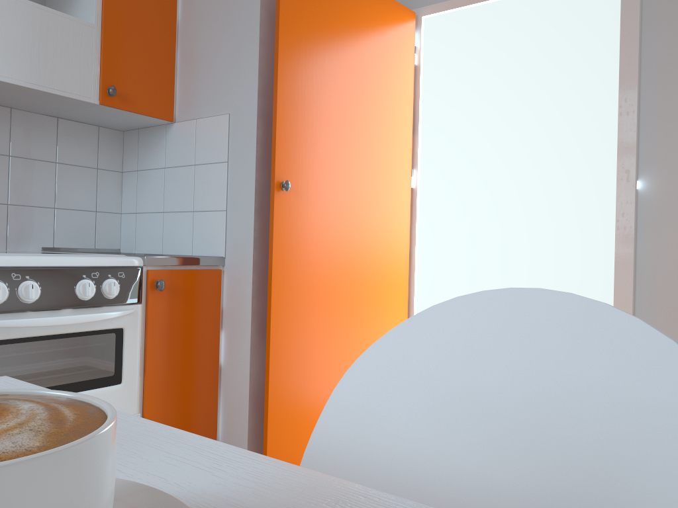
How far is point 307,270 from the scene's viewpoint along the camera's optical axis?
2.22 metres

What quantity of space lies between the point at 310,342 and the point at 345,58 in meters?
1.14

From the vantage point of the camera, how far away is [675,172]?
2156mm

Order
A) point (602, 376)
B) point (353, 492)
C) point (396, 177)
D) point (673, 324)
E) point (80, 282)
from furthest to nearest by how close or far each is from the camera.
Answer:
point (396, 177) → point (673, 324) → point (80, 282) → point (602, 376) → point (353, 492)

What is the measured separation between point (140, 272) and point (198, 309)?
0.96 feet

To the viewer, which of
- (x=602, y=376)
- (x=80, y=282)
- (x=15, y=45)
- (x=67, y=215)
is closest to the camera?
(x=602, y=376)

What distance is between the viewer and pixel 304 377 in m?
2.22

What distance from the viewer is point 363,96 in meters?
2.46

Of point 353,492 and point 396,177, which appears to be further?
point 396,177

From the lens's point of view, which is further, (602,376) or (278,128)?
(278,128)

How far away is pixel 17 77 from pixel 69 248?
2.52 ft

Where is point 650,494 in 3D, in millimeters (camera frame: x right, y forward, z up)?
(180, 320, -135)

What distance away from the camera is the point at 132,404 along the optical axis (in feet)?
6.31

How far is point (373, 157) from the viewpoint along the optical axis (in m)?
2.52

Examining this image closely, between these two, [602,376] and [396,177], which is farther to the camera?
[396,177]

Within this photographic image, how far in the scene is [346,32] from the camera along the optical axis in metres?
2.37

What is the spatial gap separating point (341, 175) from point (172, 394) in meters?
1.05

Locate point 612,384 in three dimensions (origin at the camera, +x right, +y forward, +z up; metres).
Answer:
(0.18, 0.36, -0.09)

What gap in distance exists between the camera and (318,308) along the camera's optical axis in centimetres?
227

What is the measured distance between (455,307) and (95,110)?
2087 mm

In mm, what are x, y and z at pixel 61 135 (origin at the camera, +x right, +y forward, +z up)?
(-1069, 2411, 462)

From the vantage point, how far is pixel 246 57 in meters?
2.20

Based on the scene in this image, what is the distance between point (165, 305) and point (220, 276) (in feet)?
0.88
